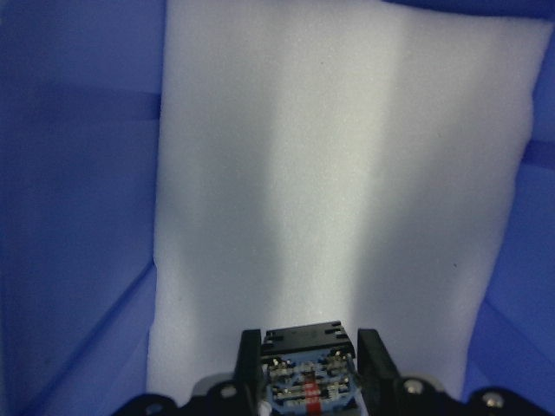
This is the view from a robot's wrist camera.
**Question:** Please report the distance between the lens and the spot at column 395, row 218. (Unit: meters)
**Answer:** approx. 0.203m

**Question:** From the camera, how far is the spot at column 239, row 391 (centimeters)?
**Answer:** approx. 11.2cm

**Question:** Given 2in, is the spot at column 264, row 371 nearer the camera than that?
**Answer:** nope

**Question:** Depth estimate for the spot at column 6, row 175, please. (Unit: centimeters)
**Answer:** approx. 8.9cm

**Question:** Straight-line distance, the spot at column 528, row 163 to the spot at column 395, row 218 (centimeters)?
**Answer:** approx. 6.6cm

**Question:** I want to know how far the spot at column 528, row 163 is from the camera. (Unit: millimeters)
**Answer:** approx. 189mm

